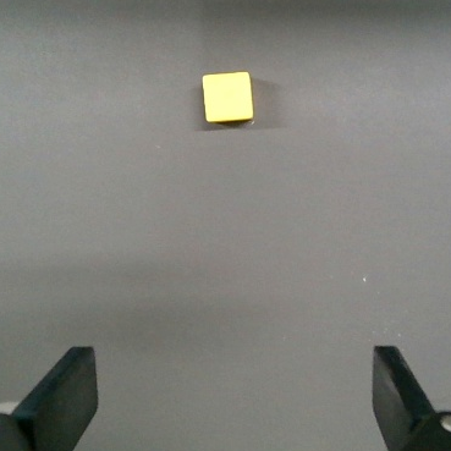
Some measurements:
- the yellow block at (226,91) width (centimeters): 5.1
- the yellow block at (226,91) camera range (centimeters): 50.6
